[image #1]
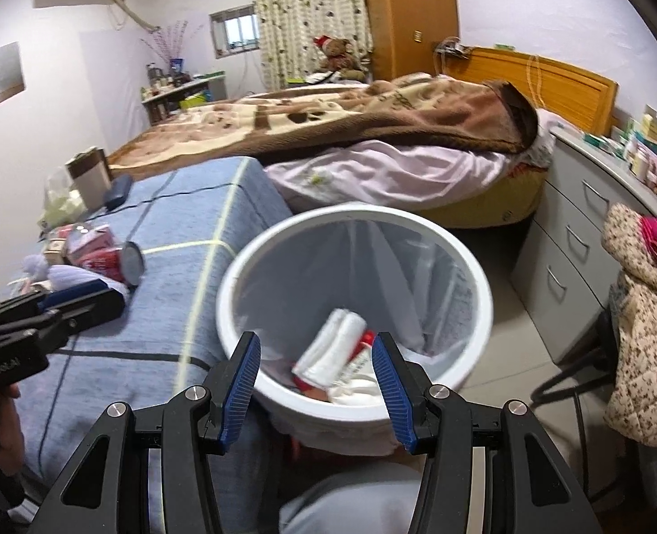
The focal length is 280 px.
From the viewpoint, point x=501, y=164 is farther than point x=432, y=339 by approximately 26.3 cm.
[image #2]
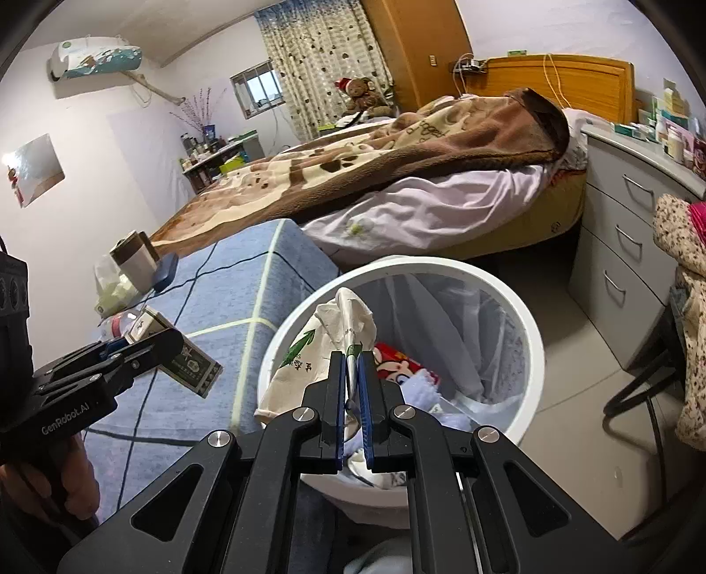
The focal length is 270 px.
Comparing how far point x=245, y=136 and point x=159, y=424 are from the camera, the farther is point x=245, y=136.
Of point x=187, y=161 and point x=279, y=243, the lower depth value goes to point x=279, y=243.
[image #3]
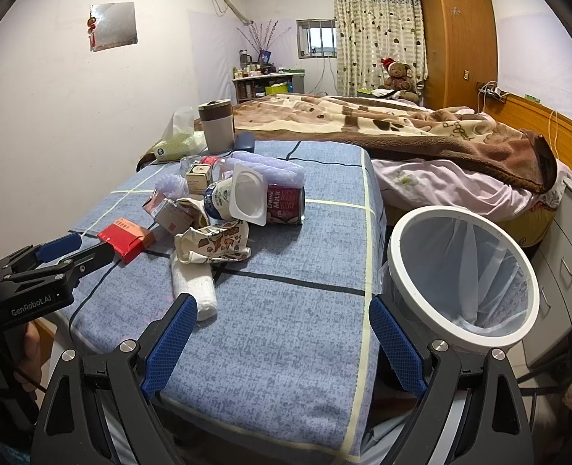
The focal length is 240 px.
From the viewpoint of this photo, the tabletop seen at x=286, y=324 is 20.0 cm away.
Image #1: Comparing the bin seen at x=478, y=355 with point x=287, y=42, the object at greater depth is point x=287, y=42.
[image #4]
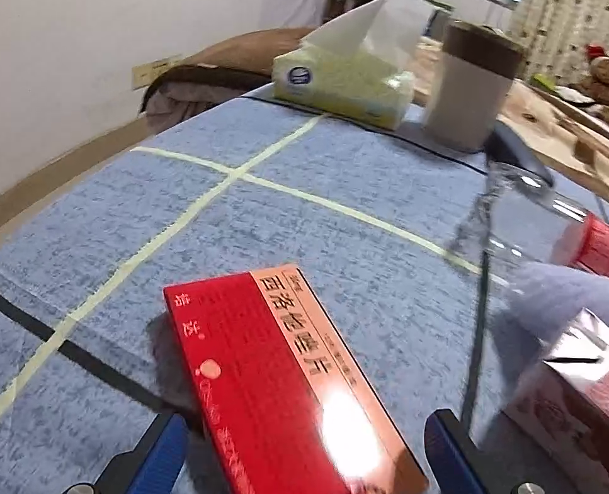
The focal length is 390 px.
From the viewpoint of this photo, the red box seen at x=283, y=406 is 11.2 cm away.
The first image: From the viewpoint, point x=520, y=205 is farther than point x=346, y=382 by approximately 38.7 cm.
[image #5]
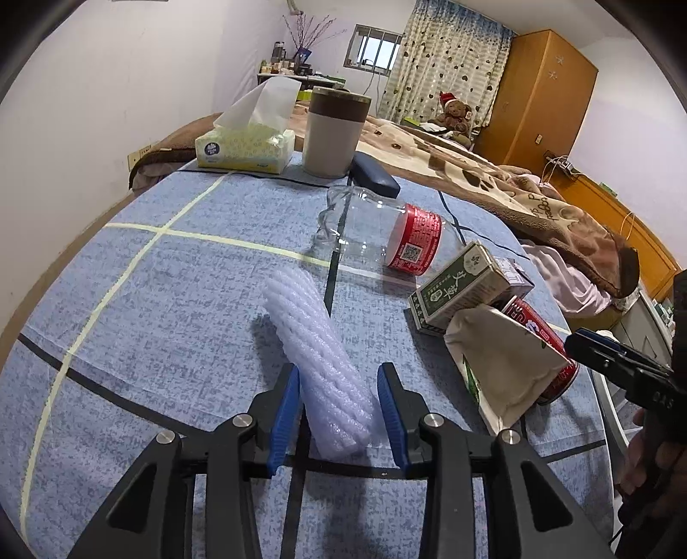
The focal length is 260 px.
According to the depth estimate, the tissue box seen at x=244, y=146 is 29.9 cm from the camera.
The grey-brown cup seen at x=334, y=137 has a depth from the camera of 31.7 cm.
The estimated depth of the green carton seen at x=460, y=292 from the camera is 16.4 cm.
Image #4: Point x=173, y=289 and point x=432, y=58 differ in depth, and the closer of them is point x=173, y=289.
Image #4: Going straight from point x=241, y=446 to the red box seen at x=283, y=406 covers 1.9 cm.
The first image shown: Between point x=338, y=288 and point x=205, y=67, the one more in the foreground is point x=338, y=288.
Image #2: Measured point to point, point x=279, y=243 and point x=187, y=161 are 250.5 cm apart.
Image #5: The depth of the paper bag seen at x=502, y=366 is 16.1 cm.
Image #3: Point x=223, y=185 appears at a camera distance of 25.6 cm.
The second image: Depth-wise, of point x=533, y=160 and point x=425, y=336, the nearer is point x=425, y=336.
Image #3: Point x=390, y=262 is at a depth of 24.6 cm.
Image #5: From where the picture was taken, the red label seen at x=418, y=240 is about 20.1 cm away.
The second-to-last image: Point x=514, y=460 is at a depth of 12.2 cm.
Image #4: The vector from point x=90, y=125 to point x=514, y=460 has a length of 135.7 cm.
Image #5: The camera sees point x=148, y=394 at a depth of 11.4 cm.
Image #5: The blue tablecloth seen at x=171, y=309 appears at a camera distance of 15.5 cm.
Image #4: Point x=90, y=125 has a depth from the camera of 110.3 cm.
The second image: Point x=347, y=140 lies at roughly 127.2 cm from the camera.
